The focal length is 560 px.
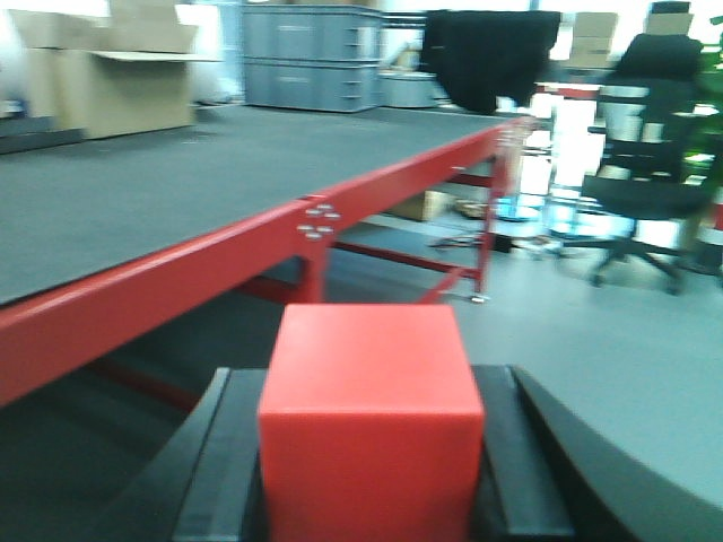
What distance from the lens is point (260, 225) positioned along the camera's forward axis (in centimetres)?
99.8

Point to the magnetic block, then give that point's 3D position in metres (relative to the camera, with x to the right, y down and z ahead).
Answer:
(372, 424), at (0.002, 0.026, 0.084)

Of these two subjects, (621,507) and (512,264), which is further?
(512,264)

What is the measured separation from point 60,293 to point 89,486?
1207 mm

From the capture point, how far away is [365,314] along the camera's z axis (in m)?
0.11

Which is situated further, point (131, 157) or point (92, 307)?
point (131, 157)

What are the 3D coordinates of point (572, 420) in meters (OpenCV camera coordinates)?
(0.035, 0.028, 0.094)

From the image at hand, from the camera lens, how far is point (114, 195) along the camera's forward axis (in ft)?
3.62

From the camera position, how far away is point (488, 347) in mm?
2383

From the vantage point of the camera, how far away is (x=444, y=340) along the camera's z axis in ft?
0.33

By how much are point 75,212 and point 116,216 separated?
0.262 ft

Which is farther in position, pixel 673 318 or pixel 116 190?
pixel 673 318

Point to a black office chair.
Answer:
(643, 169)

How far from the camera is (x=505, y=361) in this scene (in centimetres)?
227.0

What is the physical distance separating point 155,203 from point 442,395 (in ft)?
3.51

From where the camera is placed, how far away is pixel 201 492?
0.263 feet

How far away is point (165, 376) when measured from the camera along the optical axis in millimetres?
2137

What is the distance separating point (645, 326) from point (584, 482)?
9.266 feet

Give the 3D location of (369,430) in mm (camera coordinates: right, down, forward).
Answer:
(1, 27, 84)
